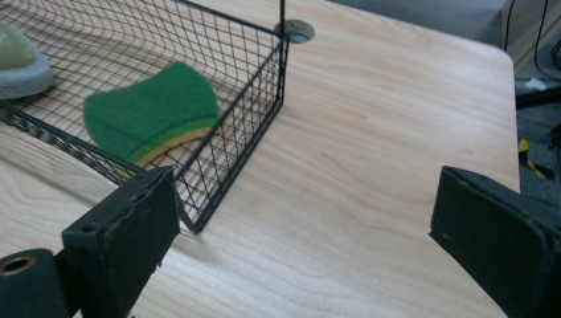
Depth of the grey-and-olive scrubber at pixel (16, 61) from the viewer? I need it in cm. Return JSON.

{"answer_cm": 23.9}

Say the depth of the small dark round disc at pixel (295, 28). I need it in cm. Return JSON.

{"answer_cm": 34.7}

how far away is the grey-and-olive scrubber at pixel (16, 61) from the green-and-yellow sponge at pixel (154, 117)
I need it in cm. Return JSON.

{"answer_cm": 13.3}

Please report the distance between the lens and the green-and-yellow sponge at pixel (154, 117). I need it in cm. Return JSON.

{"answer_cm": 22.3}

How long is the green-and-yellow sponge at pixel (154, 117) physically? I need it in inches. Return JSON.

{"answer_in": 3.8}

